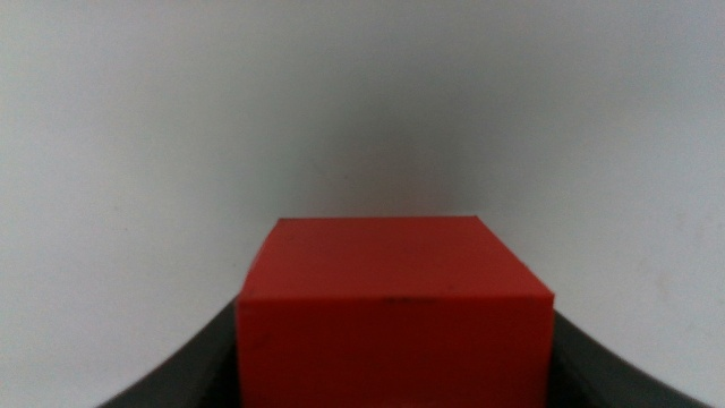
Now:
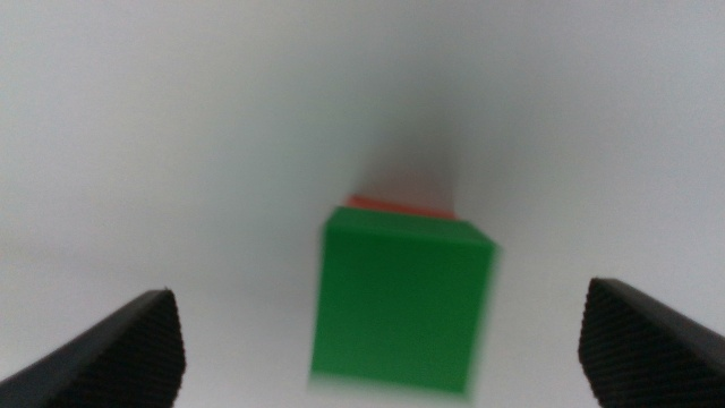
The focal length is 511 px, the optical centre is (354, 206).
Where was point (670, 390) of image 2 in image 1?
on the gripper
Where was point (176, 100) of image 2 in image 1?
out of view
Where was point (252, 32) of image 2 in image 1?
out of view
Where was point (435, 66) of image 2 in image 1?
out of view
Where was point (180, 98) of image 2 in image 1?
out of view
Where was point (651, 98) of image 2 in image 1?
out of view
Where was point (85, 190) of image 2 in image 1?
out of view
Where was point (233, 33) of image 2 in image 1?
out of view
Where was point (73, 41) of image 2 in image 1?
out of view
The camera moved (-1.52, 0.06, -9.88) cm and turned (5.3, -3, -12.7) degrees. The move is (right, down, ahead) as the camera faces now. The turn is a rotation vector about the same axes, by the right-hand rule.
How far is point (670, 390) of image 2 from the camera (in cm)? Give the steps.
Match in image 1: it moves with the camera, so can't triangulate
Depth by eye ≈ 8.7 cm
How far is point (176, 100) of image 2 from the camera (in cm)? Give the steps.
Match in image 1: out of view, so can't triangulate
Depth by eye ≈ 23.0 cm
